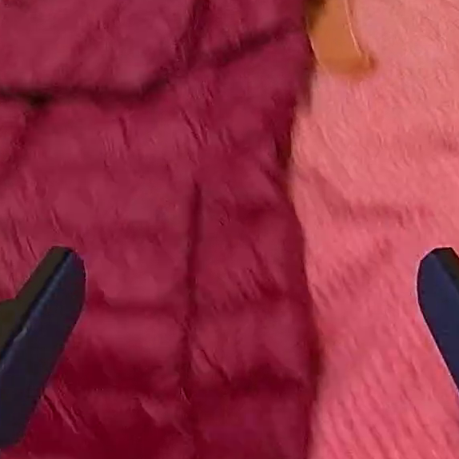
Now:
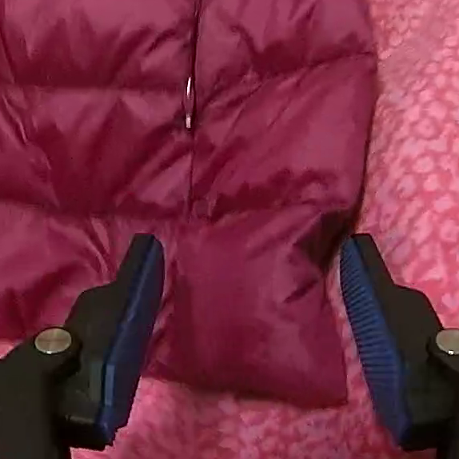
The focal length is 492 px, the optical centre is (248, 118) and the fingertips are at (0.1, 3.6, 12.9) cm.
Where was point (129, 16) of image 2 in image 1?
[140, 351]
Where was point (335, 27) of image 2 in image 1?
[282, 367]
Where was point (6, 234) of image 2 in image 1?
out of view
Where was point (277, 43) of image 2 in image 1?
[242, 376]
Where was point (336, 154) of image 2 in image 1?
out of view
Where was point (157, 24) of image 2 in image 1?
[160, 359]
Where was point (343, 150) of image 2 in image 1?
[284, 457]
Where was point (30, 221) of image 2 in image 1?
out of view
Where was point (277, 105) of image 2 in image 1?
[244, 419]
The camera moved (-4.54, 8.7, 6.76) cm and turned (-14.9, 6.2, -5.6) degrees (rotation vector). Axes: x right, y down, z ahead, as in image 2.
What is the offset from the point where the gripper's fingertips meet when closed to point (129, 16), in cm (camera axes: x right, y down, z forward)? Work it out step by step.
Match in image 1: (140, 351)
Lens distortion: too large to triangulate
Depth by eye: about 17.6 cm
Right of the camera: about -4.4 cm
Down from the camera: about -3.8 cm
From the fingertips = (right, down, depth) - fingertips = (-4.4, -3.8, 17.6) - (0.1, 3.6, 12.9) = (-4.5, -7.4, 4.7) cm
Is that point where the fingertips would close? no
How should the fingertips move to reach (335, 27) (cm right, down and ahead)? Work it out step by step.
Match in image 1: (282, 367)
Lens distortion: too large to triangulate
Depth by eye: about 16.1 cm
Right of the camera = (x - centre x) * depth / focal length = (335 - 248) * 16.1 / 492 = 2.8 cm
Down from the camera = (y - centre y) * depth / focal length = (27 - 118) * 16.1 / 492 = -3.0 cm
From the fingertips = (right, down, depth) - fingertips = (2.8, -3.0, 16.1) - (0.1, 3.6, 12.9) = (2.7, -6.6, 3.2) cm
Is that point where the fingertips would close? no
